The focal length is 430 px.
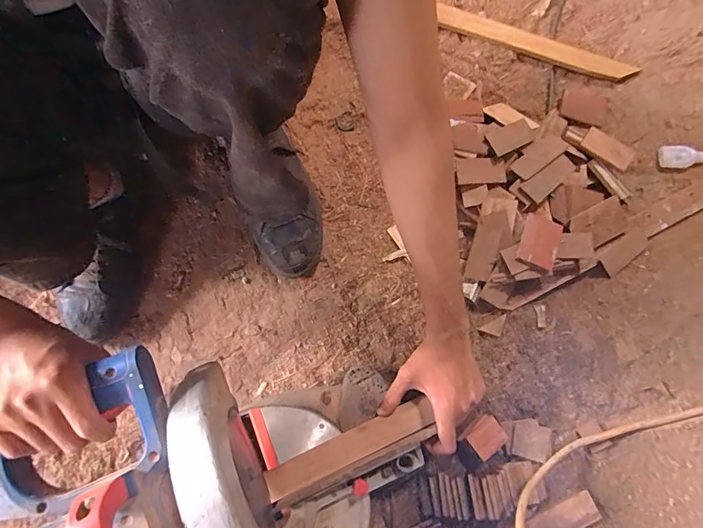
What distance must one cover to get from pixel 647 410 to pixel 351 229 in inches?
18.41

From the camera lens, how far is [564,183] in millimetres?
613

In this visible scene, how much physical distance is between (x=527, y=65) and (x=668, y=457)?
60.8 centimetres

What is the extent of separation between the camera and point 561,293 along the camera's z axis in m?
0.62

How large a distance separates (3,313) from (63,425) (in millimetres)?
117

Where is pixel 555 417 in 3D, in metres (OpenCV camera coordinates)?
(0.273, 0.204, 0.569)

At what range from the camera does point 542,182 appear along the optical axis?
614mm

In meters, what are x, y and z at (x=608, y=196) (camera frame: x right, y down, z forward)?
(0.373, -0.097, 0.618)

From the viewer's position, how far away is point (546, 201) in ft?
2.00

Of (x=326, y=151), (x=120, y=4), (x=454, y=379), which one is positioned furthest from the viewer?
(x=326, y=151)

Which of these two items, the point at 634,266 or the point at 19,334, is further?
the point at 634,266

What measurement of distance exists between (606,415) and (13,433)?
2.150 ft

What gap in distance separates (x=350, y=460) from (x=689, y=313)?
19.85 inches

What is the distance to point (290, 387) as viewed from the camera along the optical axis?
1.908 feet

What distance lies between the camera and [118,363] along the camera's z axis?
374mm

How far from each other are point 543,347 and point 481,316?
0.09m

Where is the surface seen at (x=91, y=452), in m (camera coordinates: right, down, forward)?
(-0.339, 0.246, 0.556)

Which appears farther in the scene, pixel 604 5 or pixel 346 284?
pixel 604 5

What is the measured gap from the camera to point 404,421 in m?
0.53

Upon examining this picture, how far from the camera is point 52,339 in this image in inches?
14.89

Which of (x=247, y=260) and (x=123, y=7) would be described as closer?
(x=123, y=7)

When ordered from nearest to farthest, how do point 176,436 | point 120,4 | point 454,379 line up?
point 120,4, point 176,436, point 454,379

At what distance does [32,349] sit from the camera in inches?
14.37
